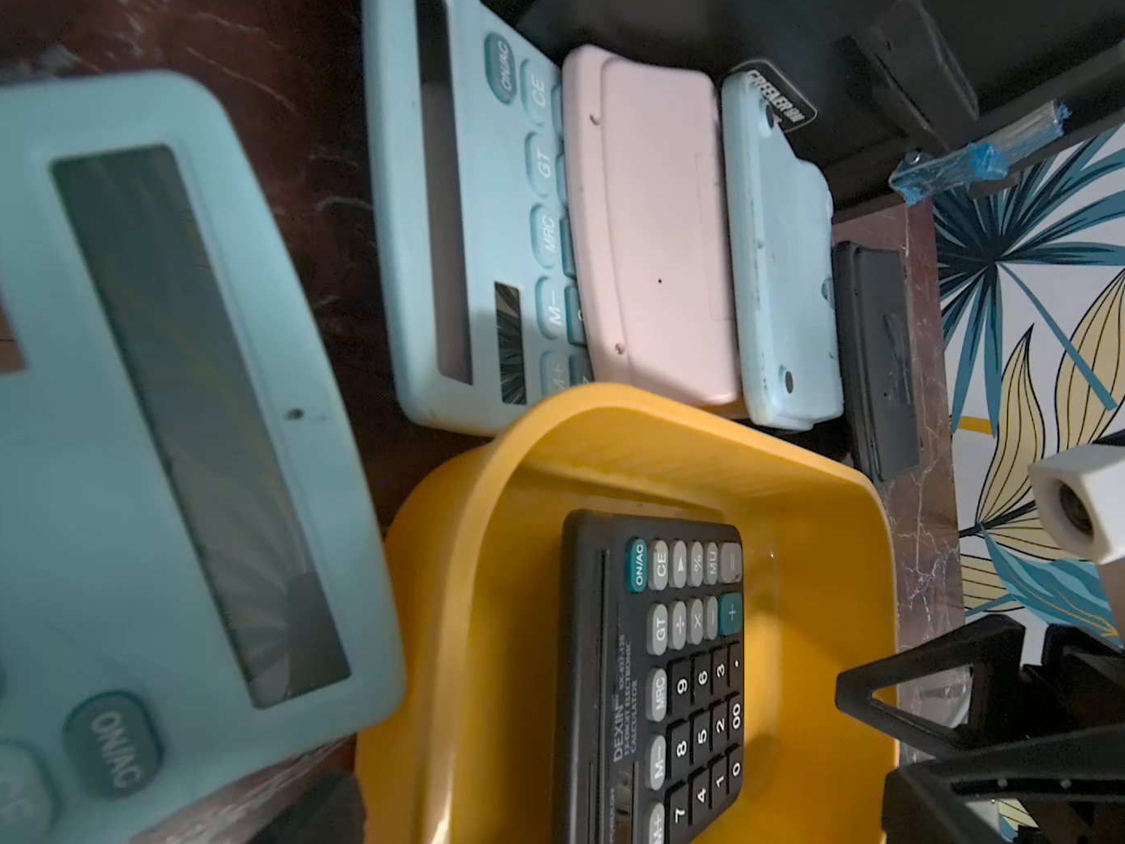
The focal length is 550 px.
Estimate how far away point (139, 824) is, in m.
0.10
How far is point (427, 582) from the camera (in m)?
0.11
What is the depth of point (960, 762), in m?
0.17
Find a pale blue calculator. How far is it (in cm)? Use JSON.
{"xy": [457, 82], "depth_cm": 15.0}
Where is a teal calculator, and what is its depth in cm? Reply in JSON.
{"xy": [120, 612], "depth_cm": 9.7}
